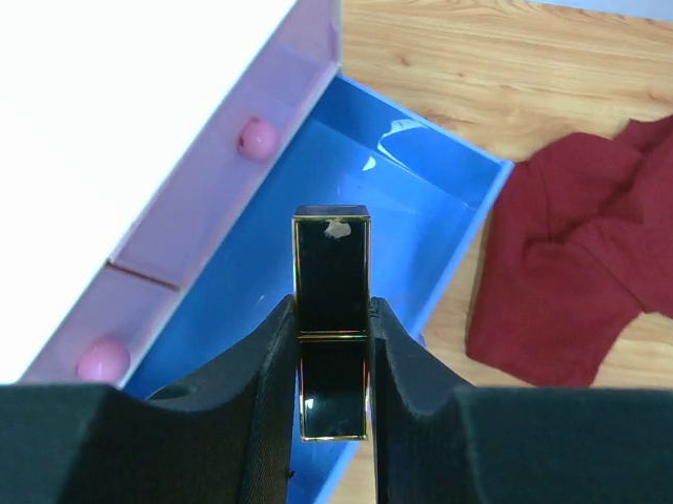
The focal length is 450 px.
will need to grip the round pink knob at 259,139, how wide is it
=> 0.7 in
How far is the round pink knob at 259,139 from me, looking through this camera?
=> 7.8 in
